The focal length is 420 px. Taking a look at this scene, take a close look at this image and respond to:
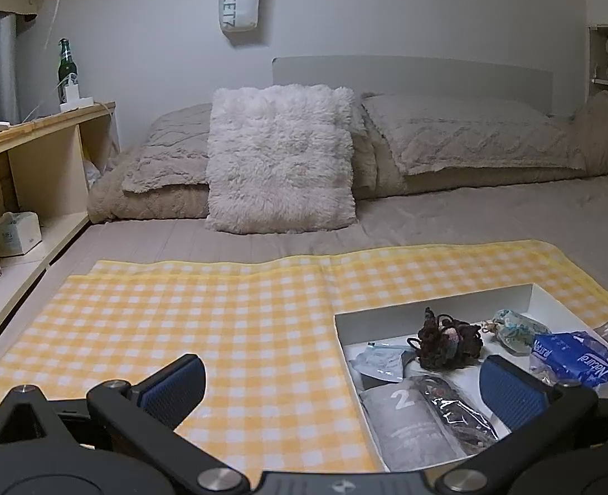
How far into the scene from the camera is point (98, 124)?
1.238 metres

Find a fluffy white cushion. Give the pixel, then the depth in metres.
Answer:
(282, 161), 0.939 metres

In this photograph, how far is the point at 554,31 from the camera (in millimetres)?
1358

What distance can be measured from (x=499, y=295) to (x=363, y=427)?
11.87 inches

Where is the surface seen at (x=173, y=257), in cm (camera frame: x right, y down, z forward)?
(-27.5, 2.0, 84.5)

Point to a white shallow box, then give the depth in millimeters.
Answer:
[526, 291], 562 millimeters

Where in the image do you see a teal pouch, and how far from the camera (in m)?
(514, 329), 0.475 m

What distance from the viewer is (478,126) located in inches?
46.09

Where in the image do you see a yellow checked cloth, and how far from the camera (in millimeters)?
(208,317), 640 millimeters

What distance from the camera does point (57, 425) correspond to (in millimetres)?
72

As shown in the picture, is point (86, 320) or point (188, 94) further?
point (188, 94)

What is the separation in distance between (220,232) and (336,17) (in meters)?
0.861

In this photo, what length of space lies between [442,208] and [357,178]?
0.779 ft

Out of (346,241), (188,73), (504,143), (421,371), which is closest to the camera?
(421,371)

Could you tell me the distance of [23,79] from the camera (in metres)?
1.166

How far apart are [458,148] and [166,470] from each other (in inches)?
47.52

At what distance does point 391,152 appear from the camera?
115.3cm

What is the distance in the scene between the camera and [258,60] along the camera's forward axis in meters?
1.302

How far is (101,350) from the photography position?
0.537 metres

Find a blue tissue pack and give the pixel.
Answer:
(578, 359)

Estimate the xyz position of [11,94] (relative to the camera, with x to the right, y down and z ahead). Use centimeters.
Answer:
(-96.0, -49.7, 103.7)

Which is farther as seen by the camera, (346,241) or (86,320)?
(346,241)
